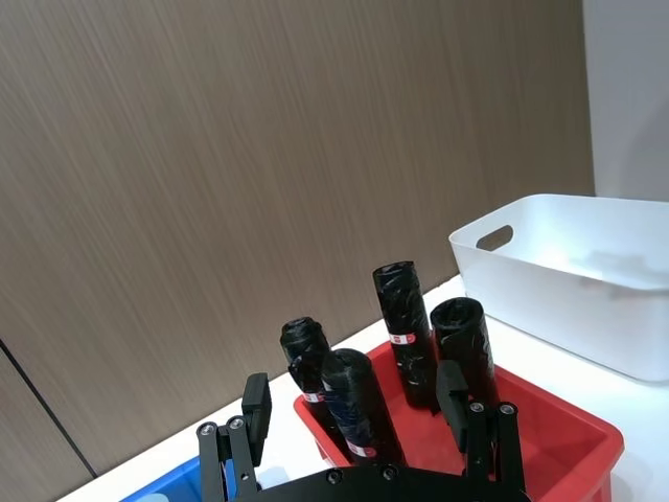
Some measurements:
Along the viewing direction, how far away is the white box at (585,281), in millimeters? 401 millimeters.
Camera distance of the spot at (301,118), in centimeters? 55 centimeters.
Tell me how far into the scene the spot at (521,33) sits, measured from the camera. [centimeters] 70 centimeters.
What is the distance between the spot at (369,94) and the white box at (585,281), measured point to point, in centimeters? 37 centimeters.
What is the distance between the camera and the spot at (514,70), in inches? 28 inches.
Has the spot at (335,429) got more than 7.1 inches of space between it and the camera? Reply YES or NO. YES.
